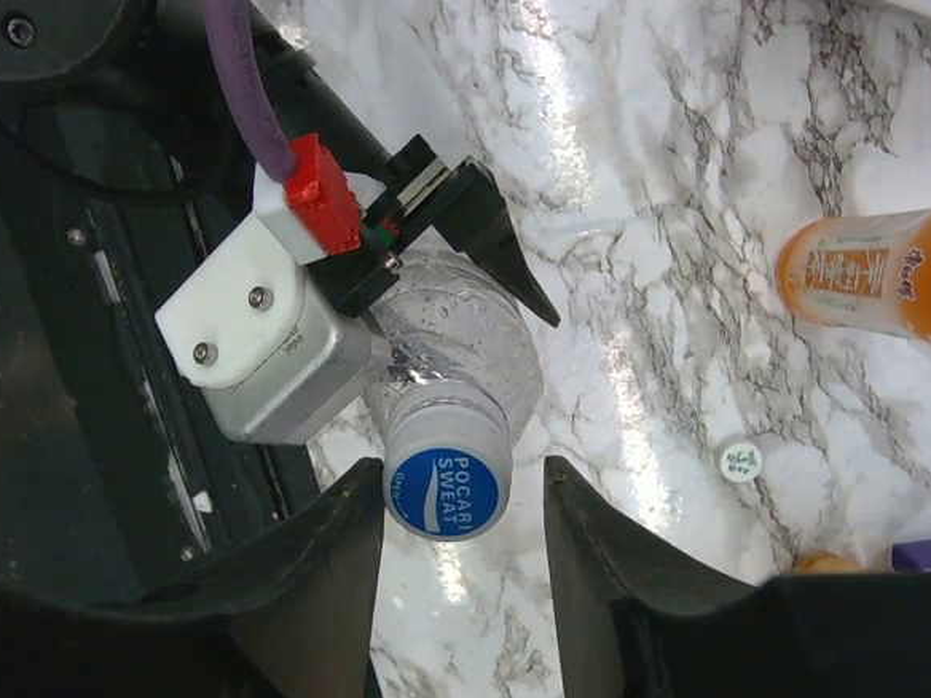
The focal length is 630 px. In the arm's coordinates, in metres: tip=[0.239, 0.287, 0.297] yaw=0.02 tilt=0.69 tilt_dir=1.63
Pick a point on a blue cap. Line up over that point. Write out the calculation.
Blue cap: pixel (447, 486)
Where the gripper would land: (464, 468)
Offset right in the image ≈ -0.003 m
Offset up in the image ≈ -0.002 m
Image right, in the arm's axes = (cos(yaw), sin(yaw)) = (cos(0.02), sin(0.02)) = (1.000, 0.020)
Image up, in the arm's axes = (-sin(yaw), cos(yaw)) = (-0.020, 1.000)
Move = offset right × image right + offset up × image up = -0.003 × (1.000, 0.020) + (-0.002) × (-0.020, 1.000) = (-0.003, -0.002) m
Goal = tip + move = (0.239, 0.287) + (-0.003, -0.002) = (0.236, 0.285) m
Distance to move = √((-0.003)² + (-0.002)²) = 0.004 m
Lined up before the move (within 0.02 m)? 0.004 < 0.02, so yes
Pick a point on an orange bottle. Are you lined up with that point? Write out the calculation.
Orange bottle: pixel (885, 276)
Where the gripper would land: (464, 468)
Offset right in the image ≈ 0.176 m
Offset up in the image ≈ 0.042 m
Image right, in the arm's axes = (cos(yaw), sin(yaw)) = (cos(0.02), sin(0.02)) = (1.000, 0.020)
Image up, in the arm's axes = (-sin(yaw), cos(yaw)) = (-0.020, 1.000)
Move = offset right × image right + offset up × image up = 0.176 × (1.000, 0.020) + 0.042 × (-0.020, 1.000) = (0.175, 0.046) m
Goal = tip + move = (0.239, 0.287) + (0.175, 0.046) = (0.414, 0.333) m
Distance to move = √(0.175² + 0.046²) = 0.181 m
Lined up (within 0.02 m)? 0.181 ≥ 0.02, so no
